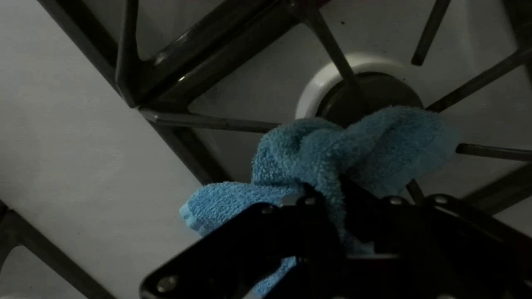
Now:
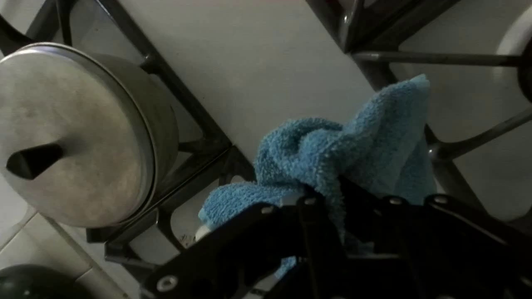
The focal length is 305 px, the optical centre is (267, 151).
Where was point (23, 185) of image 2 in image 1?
out of view
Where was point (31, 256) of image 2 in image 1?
out of view
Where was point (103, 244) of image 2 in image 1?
out of view
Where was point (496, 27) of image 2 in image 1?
[288, 94]
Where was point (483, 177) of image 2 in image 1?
hidden
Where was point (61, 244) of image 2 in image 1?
out of view
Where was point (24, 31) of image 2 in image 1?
out of view
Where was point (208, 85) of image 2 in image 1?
out of view
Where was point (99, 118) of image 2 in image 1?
out of view
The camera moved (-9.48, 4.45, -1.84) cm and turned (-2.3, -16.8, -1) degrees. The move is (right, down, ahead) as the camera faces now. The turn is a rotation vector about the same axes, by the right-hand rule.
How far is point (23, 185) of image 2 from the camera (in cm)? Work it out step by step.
In image 1: out of view, so can't triangulate
Depth by eye ≈ 27.3 cm
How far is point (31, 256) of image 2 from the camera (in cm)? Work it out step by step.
In image 1: out of view, so can't triangulate
Depth by eye ≈ 50.2 cm
